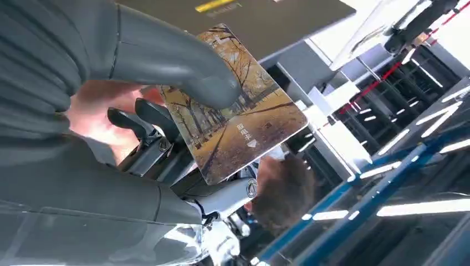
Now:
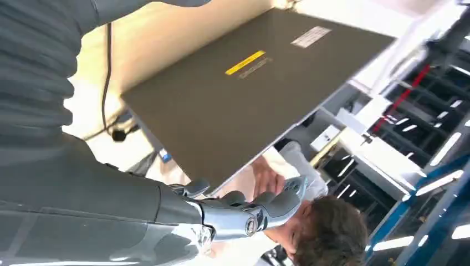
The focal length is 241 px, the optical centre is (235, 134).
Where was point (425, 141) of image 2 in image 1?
[380, 132]
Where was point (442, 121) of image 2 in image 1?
[398, 117]
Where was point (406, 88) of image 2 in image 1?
[376, 80]
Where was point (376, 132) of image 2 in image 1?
[340, 116]
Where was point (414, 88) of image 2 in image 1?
[382, 82]
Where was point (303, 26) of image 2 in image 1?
out of view
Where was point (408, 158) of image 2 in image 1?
[362, 145]
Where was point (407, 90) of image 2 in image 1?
[376, 82]
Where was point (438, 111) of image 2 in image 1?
[398, 108]
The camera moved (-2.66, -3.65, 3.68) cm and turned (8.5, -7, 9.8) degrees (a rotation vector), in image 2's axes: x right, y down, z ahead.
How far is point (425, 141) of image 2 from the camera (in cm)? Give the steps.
Match in image 1: (380, 132)
Lens distortion: small
Without the rotation = (380, 132) rotated by (-8.5, 7, -9.8) degrees = (424, 140)
Disparity in x = 424 - 425 = -1 px, too small to triangulate
Depth by eye ≈ 504.0 cm
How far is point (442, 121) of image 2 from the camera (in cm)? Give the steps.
Match in image 1: (398, 117)
Lens distortion: small
Without the rotation = (398, 117) rotated by (-8.5, 7, -9.8) degrees = (440, 120)
Disparity in x = 440 - 442 = -2 px, too small to triangulate
Depth by eye ≈ 497.1 cm
